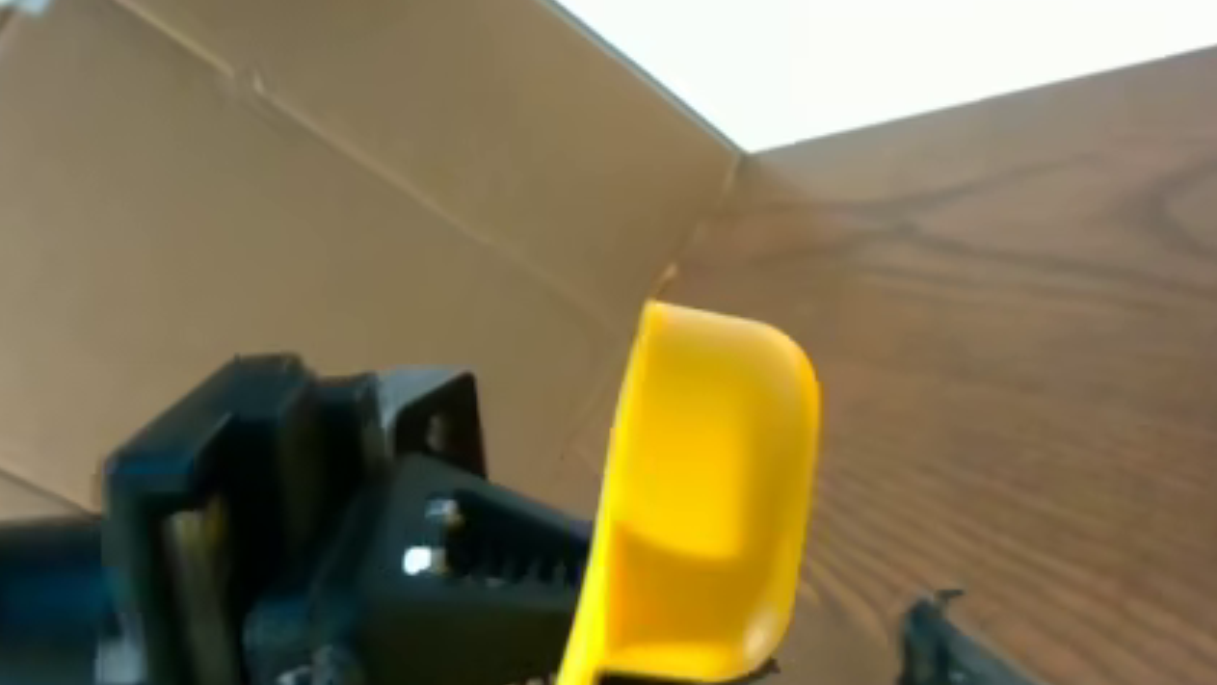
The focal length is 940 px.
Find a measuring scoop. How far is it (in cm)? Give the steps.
Pixel: (709, 469)
Edge pixels: (579, 604), (773, 648)
Size in the image = √((773 - 579)² + (648 - 604)²) = 199 px
Actual size ≈ 3.2 cm
Depth = focal length · actual size / size in the image = 940 · 3.2 / 199 = 15.1 cm
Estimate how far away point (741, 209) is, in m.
0.89
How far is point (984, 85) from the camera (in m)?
0.62
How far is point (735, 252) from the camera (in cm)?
84.4
